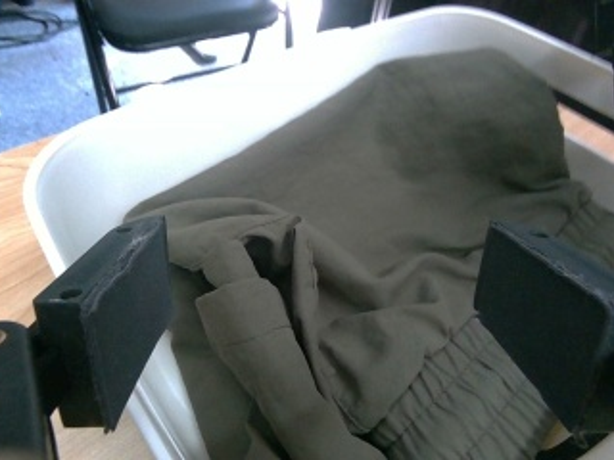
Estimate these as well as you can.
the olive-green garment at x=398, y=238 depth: 228 millimetres
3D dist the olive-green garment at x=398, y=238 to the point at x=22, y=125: 1355 millimetres
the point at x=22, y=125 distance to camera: 1188 millimetres
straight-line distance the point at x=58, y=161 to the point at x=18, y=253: 114 millimetres
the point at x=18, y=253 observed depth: 224 millimetres
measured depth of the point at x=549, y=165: 232 millimetres
